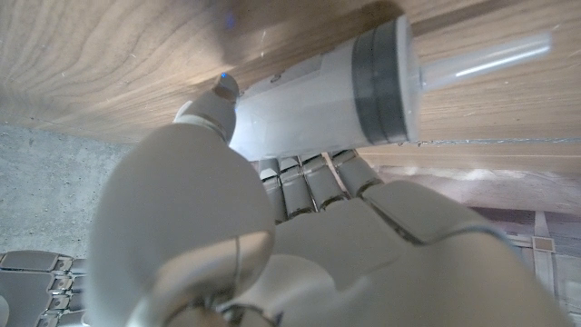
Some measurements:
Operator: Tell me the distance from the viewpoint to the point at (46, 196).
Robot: The point at (46, 196) sits about 611 mm away.
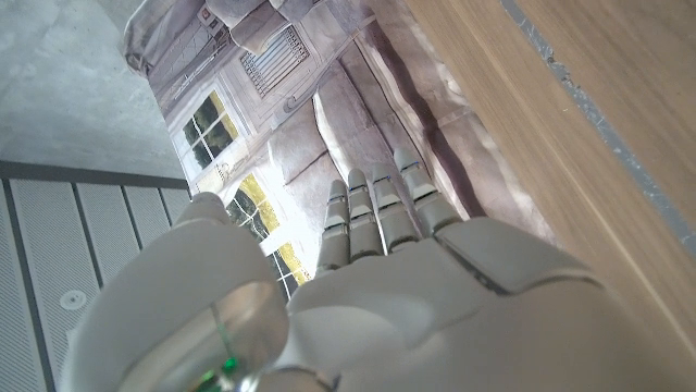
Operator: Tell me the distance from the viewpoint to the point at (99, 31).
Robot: The point at (99, 31) sits about 867 mm away.
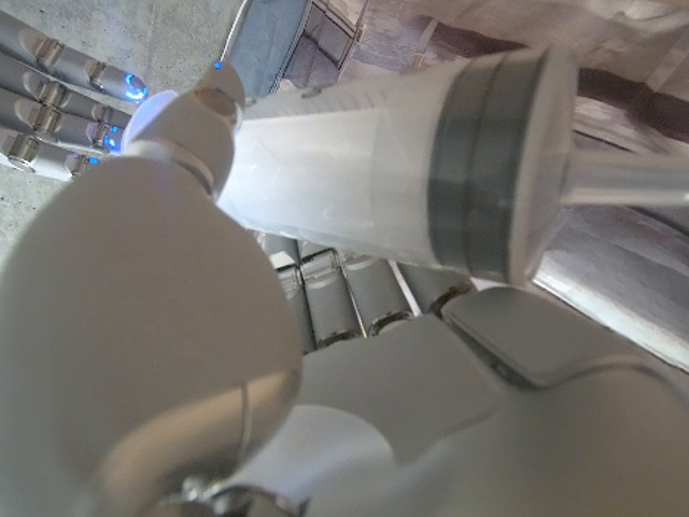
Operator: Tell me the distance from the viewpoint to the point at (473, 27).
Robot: The point at (473, 27) sits about 498 mm away.
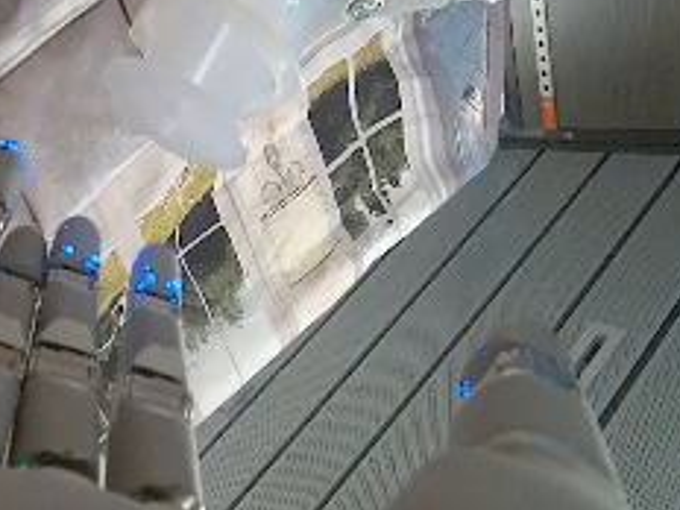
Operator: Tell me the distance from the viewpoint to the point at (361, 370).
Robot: The point at (361, 370) sits about 1940 mm away.
